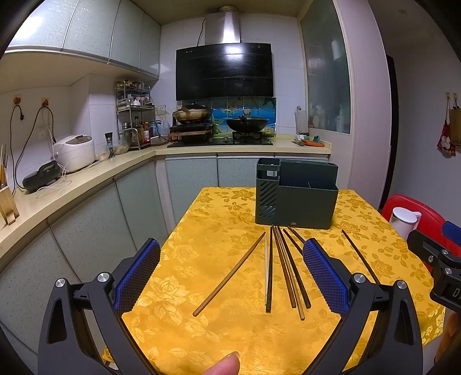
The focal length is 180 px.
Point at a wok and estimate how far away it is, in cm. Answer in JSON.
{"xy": [242, 124], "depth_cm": 116.8}
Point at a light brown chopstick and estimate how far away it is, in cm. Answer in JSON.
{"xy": [226, 279], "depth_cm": 29.7}
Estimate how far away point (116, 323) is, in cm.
4.0
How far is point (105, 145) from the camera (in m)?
1.04
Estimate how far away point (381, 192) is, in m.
0.83
